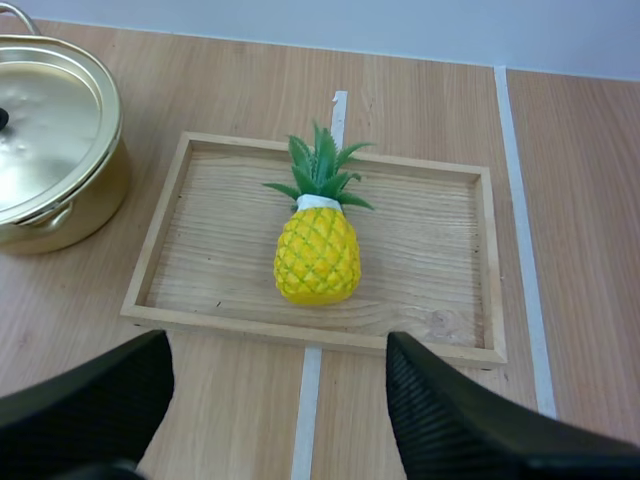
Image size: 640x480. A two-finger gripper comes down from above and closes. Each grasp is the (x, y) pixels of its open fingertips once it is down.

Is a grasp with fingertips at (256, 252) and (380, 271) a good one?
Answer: Yes

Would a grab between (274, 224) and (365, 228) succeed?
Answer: Yes

